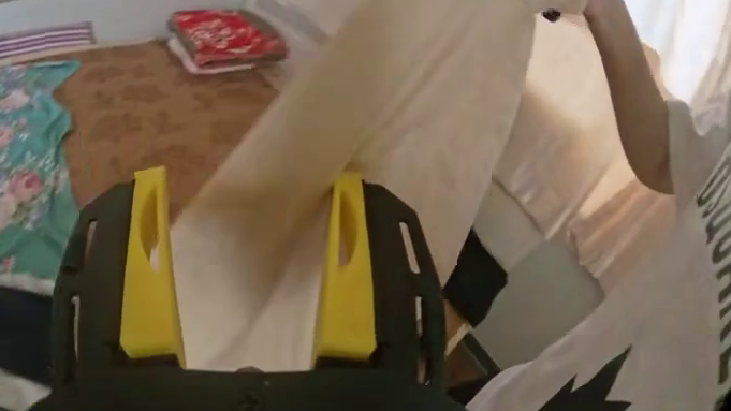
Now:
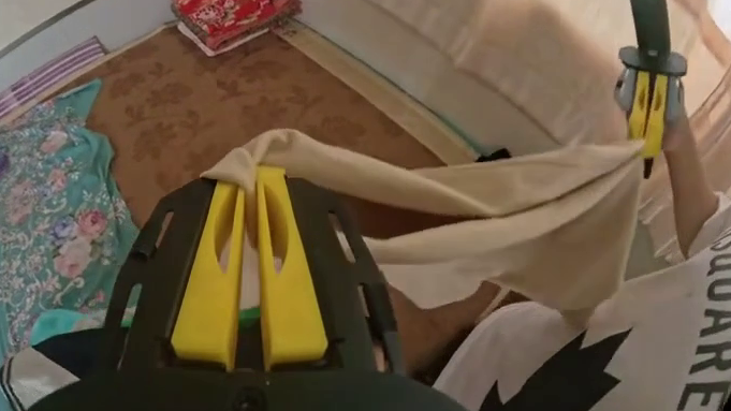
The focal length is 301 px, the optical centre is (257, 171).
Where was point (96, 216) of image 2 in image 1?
[32, 179]
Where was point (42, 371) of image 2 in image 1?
out of view
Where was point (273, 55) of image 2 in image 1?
[252, 87]
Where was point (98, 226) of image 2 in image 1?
[31, 190]
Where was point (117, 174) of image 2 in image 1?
[69, 146]
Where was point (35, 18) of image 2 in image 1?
out of view
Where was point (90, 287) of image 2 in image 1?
[1, 249]
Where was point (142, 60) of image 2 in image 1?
[125, 59]
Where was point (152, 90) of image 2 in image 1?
[128, 85]
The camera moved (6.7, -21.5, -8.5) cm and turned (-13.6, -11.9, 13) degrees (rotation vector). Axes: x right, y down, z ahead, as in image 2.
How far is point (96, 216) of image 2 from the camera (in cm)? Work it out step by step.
Same point in image 1: (32, 179)
Lens distortion: too large to triangulate
Depth ≈ 105.2 cm
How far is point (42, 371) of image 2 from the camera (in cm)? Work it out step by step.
Same point in image 1: out of view, so can't triangulate
Depth ≈ 51.3 cm
